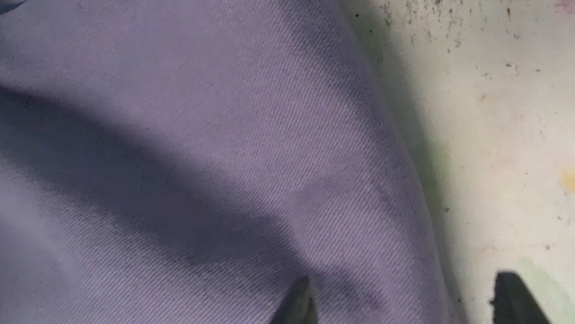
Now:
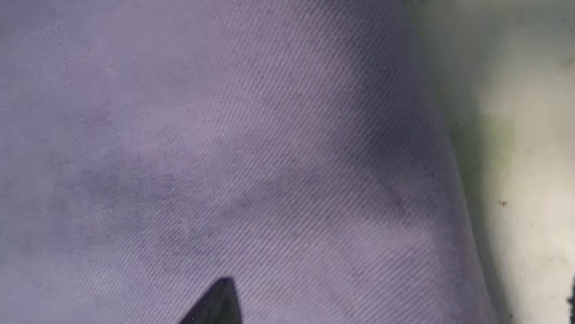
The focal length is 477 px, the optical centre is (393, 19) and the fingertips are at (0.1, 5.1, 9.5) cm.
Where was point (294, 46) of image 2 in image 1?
[303, 92]
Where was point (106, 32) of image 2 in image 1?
[137, 104]
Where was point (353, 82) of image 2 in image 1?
[349, 112]
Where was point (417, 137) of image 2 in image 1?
[395, 150]
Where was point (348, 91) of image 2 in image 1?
[346, 119]
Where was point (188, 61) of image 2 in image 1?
[225, 112]
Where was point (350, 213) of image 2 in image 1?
[353, 208]
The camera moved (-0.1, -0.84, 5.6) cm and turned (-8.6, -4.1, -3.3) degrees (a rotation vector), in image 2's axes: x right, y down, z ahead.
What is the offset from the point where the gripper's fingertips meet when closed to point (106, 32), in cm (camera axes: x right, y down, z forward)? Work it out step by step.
In image 1: (137, 104)
Lens distortion: small
Without the rotation = (137, 104) rotated by (8.6, 4.1, 3.3) degrees = (180, 17)
Parallax in x = 180 − 106 = 74 px
Pixels from centre = 180 − 393 = -213 px
Depth = (focal length × move right − pixels from centre × move ahead) / parallax = (477 × (-0.1) − (-213) × 5.6) / 74 = (-47.7 − (-1192.8)) / 74 = 1145.1 / 74 = 15.5 cm
Right of the camera = (x − centre x) × depth / focal length = (106 − 393) × 15.5 / 477 = -9.3 cm
Down from the camera = (y − centre y) × depth / focal length = (32 − 19) × 15.5 / 477 = 0.4 cm
Offset = (right, down, depth) − fingertips = (-9.3, 0.4, 15.5) − (0.1, 5.1, 9.5) = (-9.4, -4.7, 6.0) cm
Is that point where the fingertips would close? no
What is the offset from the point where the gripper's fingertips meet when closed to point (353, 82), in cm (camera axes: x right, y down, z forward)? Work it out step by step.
In image 1: (349, 112)
Lens distortion: small, but non-square pixels can throw off triangulation
Estimated depth ≈ 12.4 cm
Right of the camera = (x − centre x) × depth / focal length = (353 − 393) × 12.4 / 477 = -1.0 cm
Down from the camera = (y − centre y) × depth / focal length = (82 − 19) × 12.4 / 477 = 1.6 cm
Offset = (right, down, depth) − fingertips = (-1.0, 1.6, 12.4) − (0.1, 5.1, 9.5) = (-1.1, -3.5, 2.9) cm
Is that point where the fingertips would close? no
